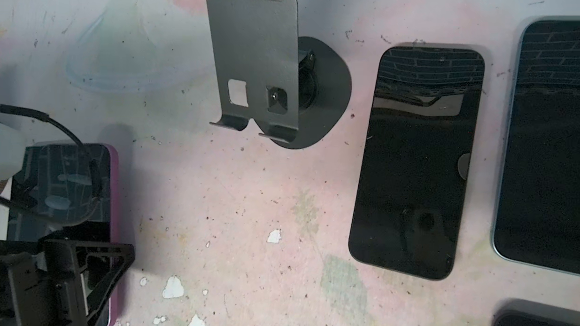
Query: How long does the dark phone at column 407, row 212 measure from end to end?
Result: 149 mm
Query: The shorter phone at column 50, row 185 vs the dark phone at column 407, row 212, which is nearer the lens?
Result: the dark phone
Query: Tell me the distance between the camera and the grey stand.
Result: 186 mm
Query: will need to grip the dark phone at column 407, row 212, how wide is it
Result: 71 mm
